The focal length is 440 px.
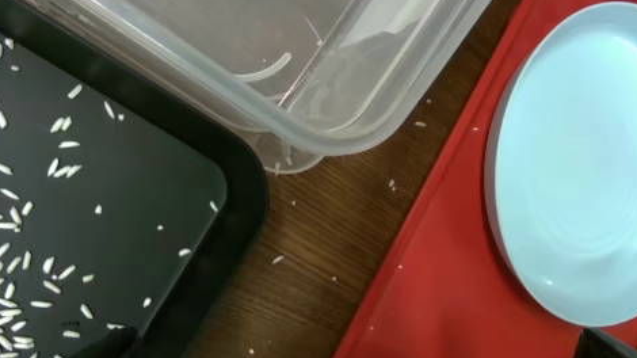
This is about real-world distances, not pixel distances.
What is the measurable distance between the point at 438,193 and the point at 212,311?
0.406ft

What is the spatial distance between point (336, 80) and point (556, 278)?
17.6 centimetres

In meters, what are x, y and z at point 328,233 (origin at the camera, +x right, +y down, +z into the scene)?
(0.005, 0.026, 0.211)

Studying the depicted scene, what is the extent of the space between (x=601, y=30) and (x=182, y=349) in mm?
275

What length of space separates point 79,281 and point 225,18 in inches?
4.74

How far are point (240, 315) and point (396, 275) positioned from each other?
0.078 m

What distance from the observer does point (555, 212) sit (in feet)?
0.810

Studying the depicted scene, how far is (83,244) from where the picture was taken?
0.180 metres

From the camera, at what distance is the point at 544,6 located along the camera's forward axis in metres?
0.238

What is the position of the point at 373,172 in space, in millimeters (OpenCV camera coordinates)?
(27, -3, 217)

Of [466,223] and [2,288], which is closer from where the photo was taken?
[2,288]

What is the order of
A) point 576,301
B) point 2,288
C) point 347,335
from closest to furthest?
point 2,288
point 347,335
point 576,301

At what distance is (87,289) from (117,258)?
0.053 ft

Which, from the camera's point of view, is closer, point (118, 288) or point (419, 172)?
point (118, 288)

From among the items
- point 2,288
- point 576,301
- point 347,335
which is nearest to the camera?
point 2,288

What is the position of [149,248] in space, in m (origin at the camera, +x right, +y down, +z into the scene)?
(-0.069, 0.029, 0.187)

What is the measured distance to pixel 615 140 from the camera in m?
0.258

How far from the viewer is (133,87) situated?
17.5cm

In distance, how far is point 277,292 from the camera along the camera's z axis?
205 mm

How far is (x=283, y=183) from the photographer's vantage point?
204mm

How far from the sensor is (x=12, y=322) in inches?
6.86

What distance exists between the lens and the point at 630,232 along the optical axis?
0.267 m

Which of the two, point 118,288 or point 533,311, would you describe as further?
point 533,311
